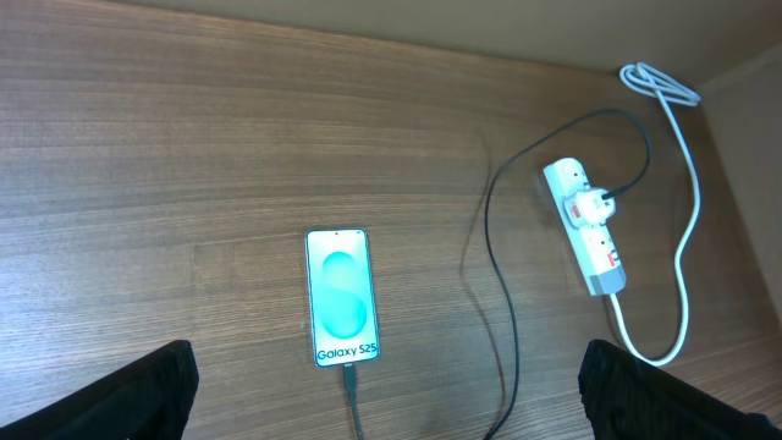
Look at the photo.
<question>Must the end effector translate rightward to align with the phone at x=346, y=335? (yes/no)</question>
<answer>no</answer>
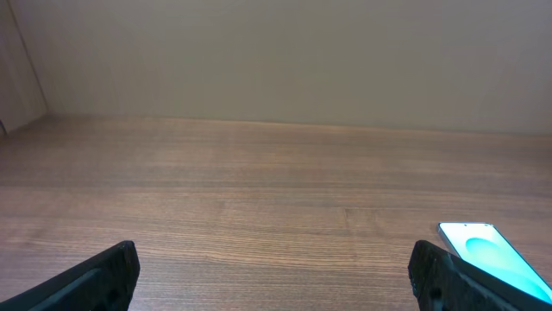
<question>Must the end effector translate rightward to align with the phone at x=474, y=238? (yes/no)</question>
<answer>yes</answer>
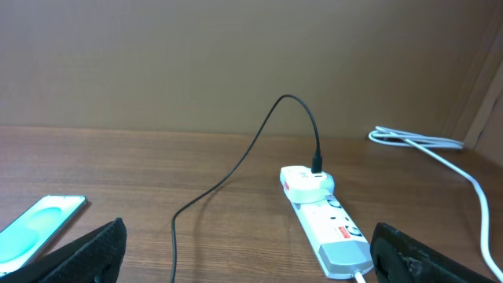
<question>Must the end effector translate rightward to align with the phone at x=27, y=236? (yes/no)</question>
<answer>no</answer>
